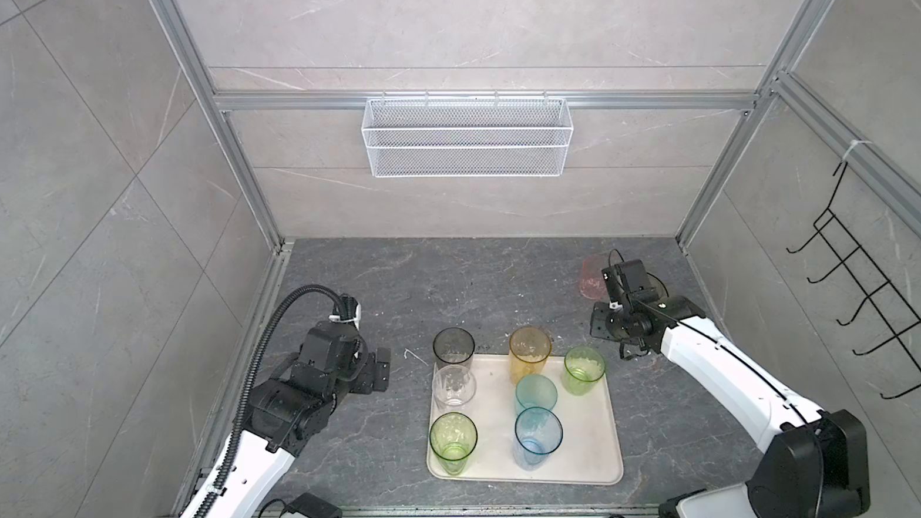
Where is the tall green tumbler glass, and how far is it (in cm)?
(453, 442), 84.6 cm
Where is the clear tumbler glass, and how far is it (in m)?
(454, 385), 0.869 m
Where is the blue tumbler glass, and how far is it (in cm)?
(535, 437), 85.7 cm
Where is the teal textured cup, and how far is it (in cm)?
(533, 390), 87.8 cm
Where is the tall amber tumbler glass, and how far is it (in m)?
(530, 345), 0.856 m
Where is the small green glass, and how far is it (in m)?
(584, 365), 0.953 m
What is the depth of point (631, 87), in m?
0.942
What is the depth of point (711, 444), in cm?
86.7
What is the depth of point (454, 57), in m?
0.881
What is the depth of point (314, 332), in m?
0.528
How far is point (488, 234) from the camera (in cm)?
126.5
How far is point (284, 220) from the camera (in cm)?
122.4
